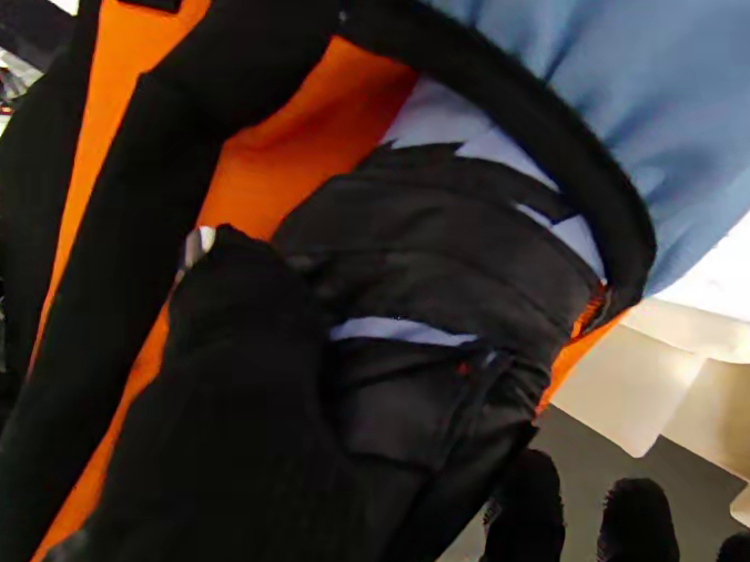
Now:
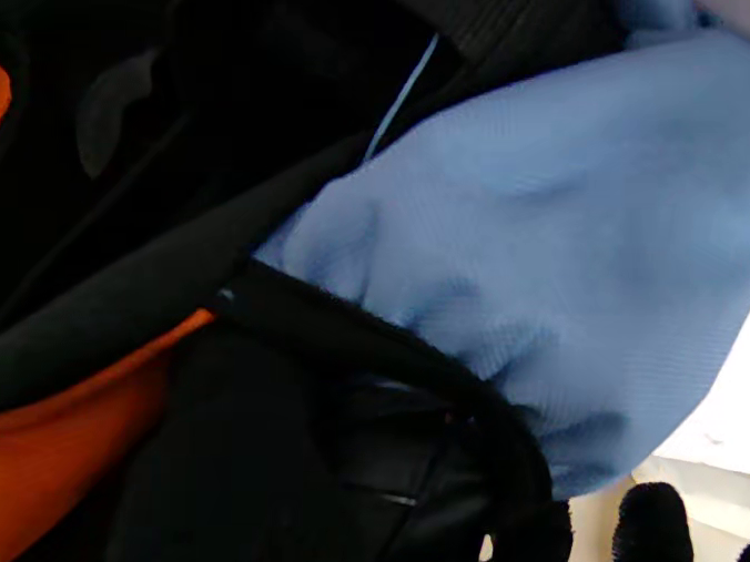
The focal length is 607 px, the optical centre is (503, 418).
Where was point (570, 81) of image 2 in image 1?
out of view
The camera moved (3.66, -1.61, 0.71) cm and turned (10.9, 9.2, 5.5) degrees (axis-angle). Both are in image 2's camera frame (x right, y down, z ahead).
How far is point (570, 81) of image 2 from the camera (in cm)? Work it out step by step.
Match in image 1: out of view, so can't triangulate
Depth ≈ 10.1 cm
